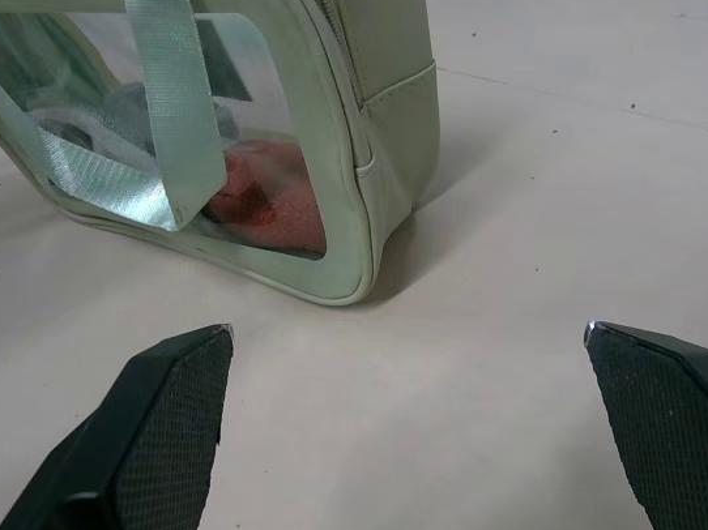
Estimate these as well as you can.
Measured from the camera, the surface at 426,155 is 9.0 inches away.
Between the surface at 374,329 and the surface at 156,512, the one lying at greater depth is the surface at 374,329.
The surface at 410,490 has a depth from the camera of 6.6 inches.
